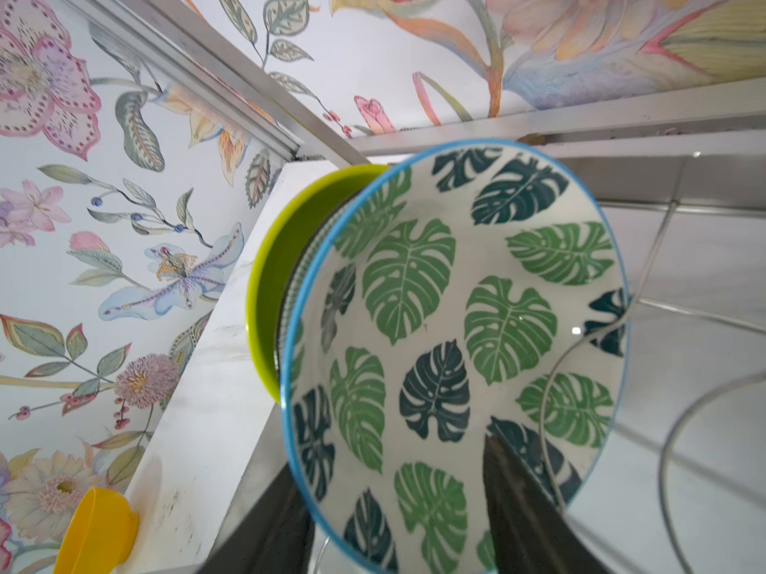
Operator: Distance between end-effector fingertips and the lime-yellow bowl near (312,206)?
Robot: The lime-yellow bowl near (312,206) is 8.6 centimetres away.
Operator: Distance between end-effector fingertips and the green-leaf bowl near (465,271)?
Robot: The green-leaf bowl near (465,271) is 7.1 centimetres away.
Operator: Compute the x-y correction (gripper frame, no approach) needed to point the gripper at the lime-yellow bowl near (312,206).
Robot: Move 3.1 centimetres to the left and 5.3 centimetres up.
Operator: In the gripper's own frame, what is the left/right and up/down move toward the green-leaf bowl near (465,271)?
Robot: The alignment correction needed for the green-leaf bowl near (465,271) in the gripper's own frame is 3.0 centimetres to the right and 2.7 centimetres up.
